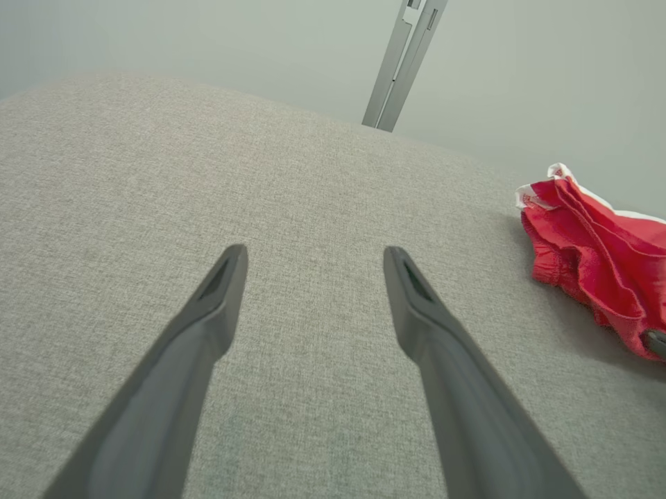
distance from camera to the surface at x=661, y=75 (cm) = 66.5
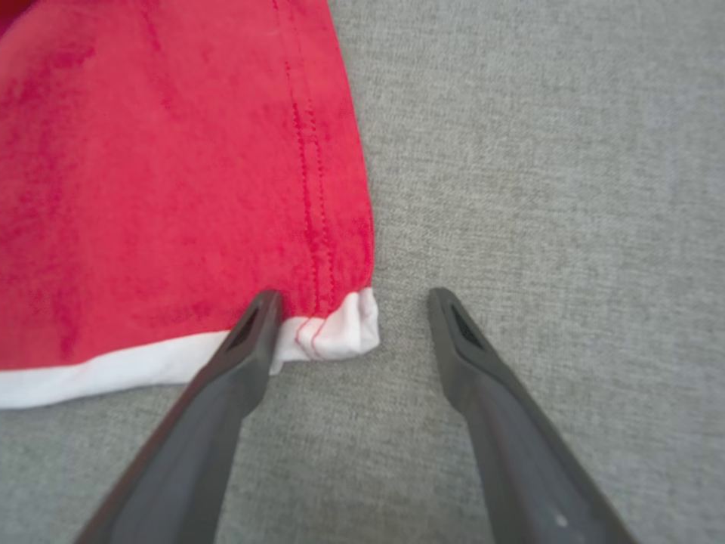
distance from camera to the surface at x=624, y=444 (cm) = 8.7
